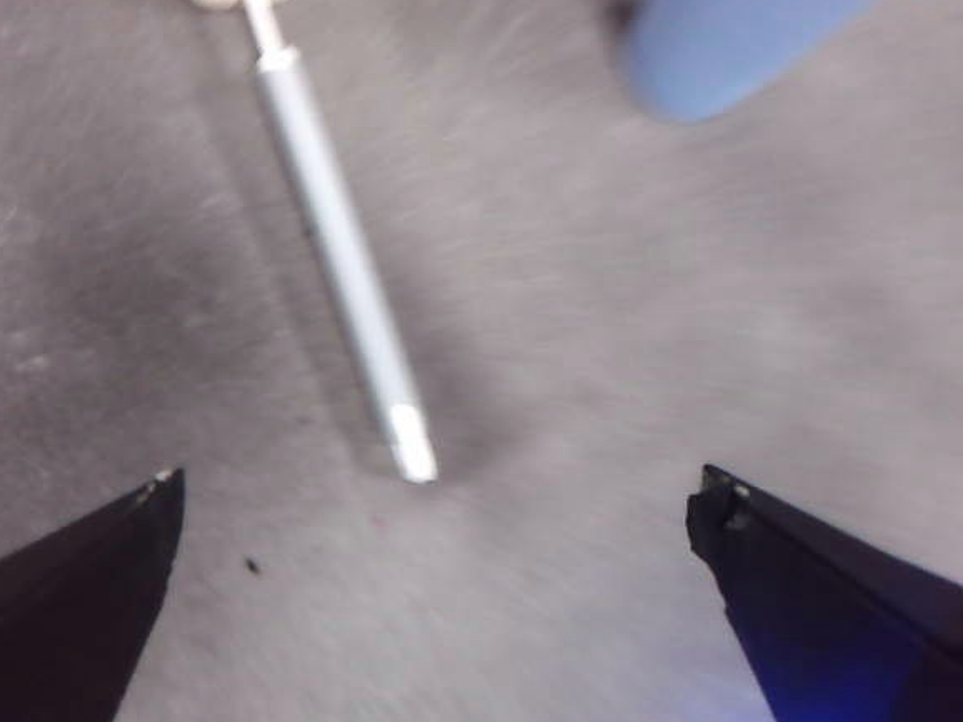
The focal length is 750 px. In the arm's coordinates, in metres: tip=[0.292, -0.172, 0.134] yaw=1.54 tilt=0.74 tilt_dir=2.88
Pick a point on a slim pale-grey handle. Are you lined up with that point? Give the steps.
Slim pale-grey handle: at (305, 147)
Where the gripper would land if lowered vertically: (366, 557)
Gap right in the image ~ -0.027 m
Gap up in the image ~ 0.144 m
Image right, in the arm's axes = (cos(yaw), sin(yaw)) = (cos(1.54), sin(1.54)) = (0.031, 1.000)
Image up, in the arm's axes = (-sin(yaw), cos(yaw)) = (-1.000, 0.031)
Move = gap right * image right + gap up * image up = -0.027 * (0.031, 1.000) + 0.144 * (-1.000, 0.031) = (-0.145, -0.023) m
New position = tip + move = (0.292, -0.172) + (-0.145, -0.023) = (0.147, -0.195) m
Length of the move = sqrt((-0.145)**2 + (-0.023)**2) = 0.147 m
Lined up (within 0.02 m)? 0.147 >= 0.02, so no
